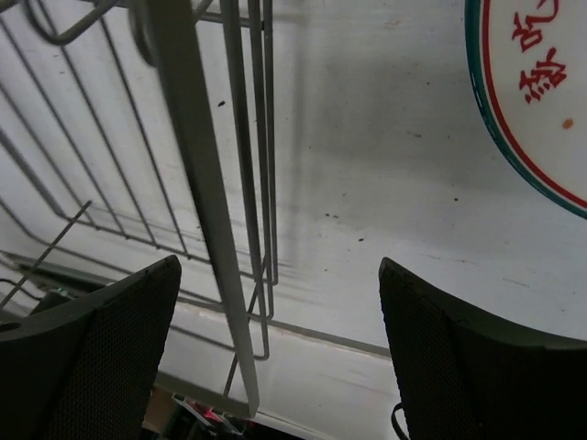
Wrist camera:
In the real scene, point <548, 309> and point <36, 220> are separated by 50 cm, point to point.
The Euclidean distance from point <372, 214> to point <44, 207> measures 34 cm.
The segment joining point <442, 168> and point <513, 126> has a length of 5 cm.
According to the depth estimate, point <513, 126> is 13 cm from the camera.
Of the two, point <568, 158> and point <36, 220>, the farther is point <36, 220>.
